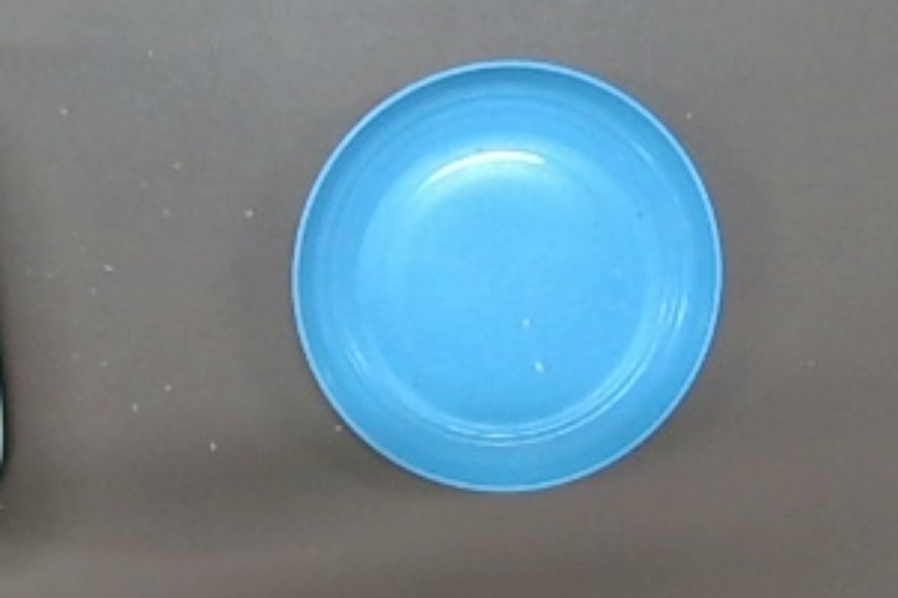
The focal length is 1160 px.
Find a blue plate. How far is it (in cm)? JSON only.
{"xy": [506, 257], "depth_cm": 54.5}
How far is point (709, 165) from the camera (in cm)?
54.5
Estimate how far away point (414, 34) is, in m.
0.53
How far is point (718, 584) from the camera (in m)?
0.59
